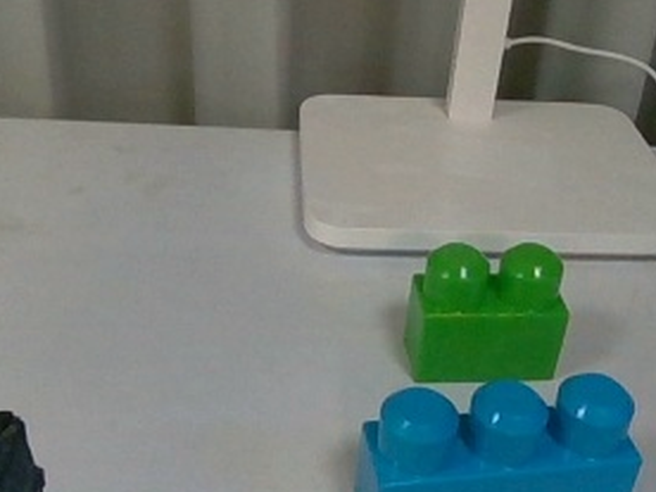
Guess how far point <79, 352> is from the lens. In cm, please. 42.8 centimetres
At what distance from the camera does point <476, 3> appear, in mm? 562 millimetres
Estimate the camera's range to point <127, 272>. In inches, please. 19.1 inches
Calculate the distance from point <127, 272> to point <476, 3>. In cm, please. 25.7 centimetres
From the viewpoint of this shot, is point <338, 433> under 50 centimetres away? yes
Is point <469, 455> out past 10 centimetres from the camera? yes
